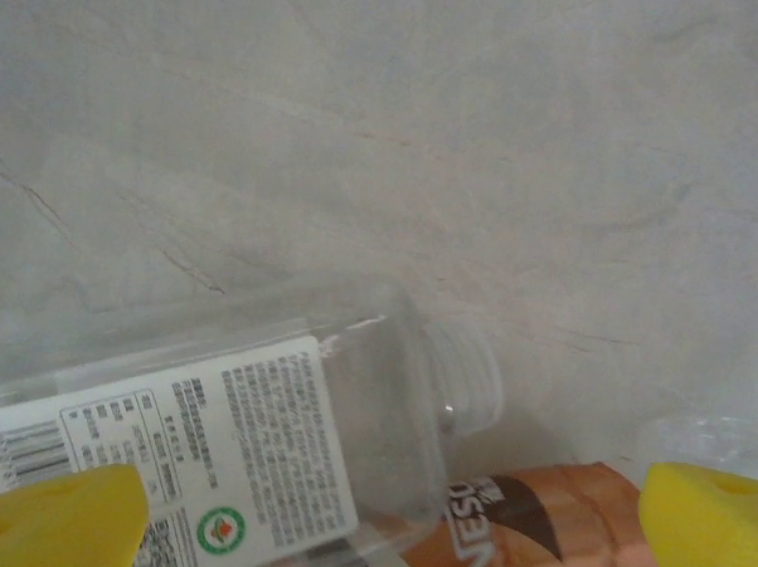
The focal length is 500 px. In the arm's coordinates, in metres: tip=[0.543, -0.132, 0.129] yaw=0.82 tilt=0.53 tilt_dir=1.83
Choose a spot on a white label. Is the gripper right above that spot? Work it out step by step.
White label: pixel (207, 465)
Spot straight below the gripper: (338, 425)
Offset right in the image ~ -0.035 m
Offset up in the image ~ -0.008 m
Image right, in the arm's axes = (cos(yaw), sin(yaw)) = (cos(0.82), sin(0.82)) = (0.682, 0.731)
Image up, in the arm's axes = (-sin(yaw), cos(yaw)) = (-0.731, 0.682)
Move = offset right * image right + offset up * image up = -0.035 * (0.682, 0.731) + (-0.008) * (-0.731, 0.682) = (-0.018, -0.031) m
New position = tip + move = (0.543, -0.132) + (-0.018, -0.031) = (0.525, -0.163) m
Distance to move = sqrt((-0.018)**2 + (-0.031)**2) = 0.036 m
Lined up (within 0.02 m)? 0.036 >= 0.02, so no
